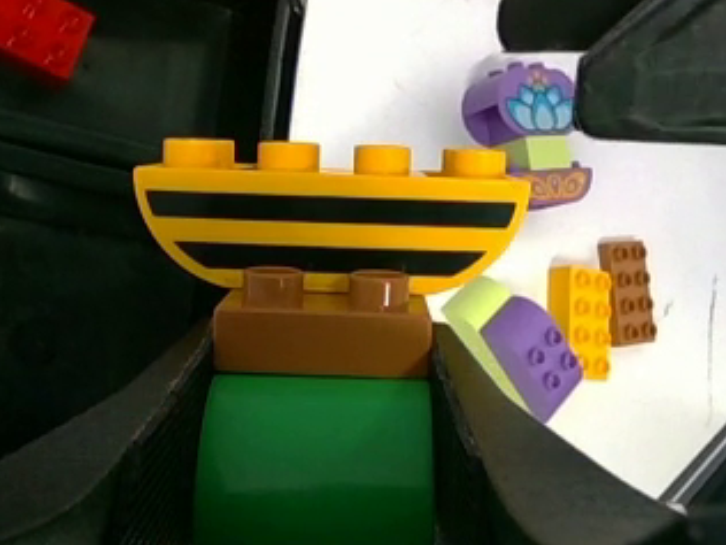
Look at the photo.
Query: Which is closest to the camera between the red brick at 8,12 and the green brick at 313,465?
Result: The green brick
Query: which one is more distant the brown brick at 322,323 or the spot at 564,534
Result: The brown brick at 322,323
Query: Between the spot at 329,313 and the spot at 21,251, what's closest to the camera?
Result: The spot at 329,313
